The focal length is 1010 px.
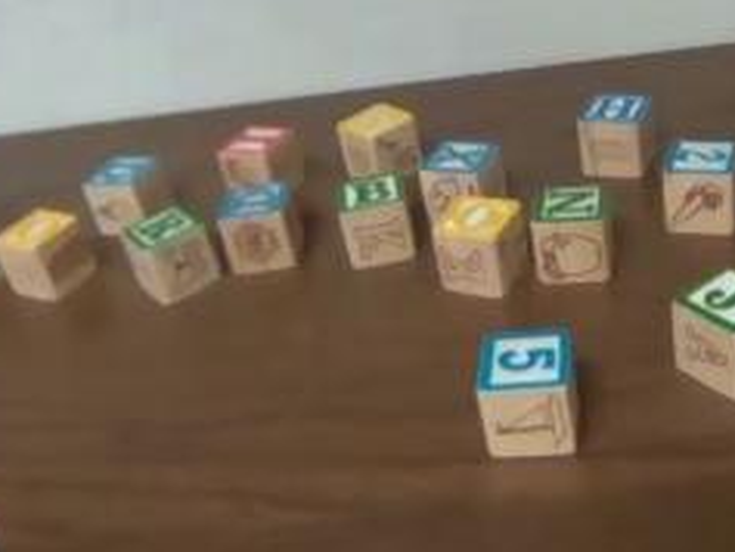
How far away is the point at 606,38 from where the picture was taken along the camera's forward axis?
58.7 cm

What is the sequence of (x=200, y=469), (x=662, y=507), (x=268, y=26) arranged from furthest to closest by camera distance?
(x=268, y=26) > (x=200, y=469) > (x=662, y=507)

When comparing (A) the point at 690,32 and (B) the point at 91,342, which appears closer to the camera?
(B) the point at 91,342

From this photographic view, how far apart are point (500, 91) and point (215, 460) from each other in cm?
30.0

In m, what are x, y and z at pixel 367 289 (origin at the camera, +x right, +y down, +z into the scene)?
(0.002, 0.006, 0.441)

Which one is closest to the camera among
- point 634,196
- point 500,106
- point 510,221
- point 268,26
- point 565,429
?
point 565,429

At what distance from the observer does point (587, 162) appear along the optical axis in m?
0.475

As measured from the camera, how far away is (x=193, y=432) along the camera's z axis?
392 millimetres

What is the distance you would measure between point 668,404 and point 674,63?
289 millimetres

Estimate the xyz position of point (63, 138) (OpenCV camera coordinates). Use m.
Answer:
(-0.192, -0.089, 0.670)

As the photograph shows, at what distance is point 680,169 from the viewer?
412 mm

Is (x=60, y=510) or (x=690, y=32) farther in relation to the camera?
(x=690, y=32)

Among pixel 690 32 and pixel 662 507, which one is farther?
pixel 690 32

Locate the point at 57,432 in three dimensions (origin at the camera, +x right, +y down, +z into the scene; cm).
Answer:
(-11.9, 6.0, 41.3)

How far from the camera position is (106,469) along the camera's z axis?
0.385 m

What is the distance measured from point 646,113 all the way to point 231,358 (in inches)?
8.61

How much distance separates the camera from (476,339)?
39.6 centimetres

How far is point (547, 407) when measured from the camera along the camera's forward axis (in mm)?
323

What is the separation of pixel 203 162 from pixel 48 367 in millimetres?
178

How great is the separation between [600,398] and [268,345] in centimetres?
14.4

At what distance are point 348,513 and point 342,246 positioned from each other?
166mm

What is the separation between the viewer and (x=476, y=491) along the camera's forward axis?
33.0 centimetres

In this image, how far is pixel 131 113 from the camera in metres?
0.664
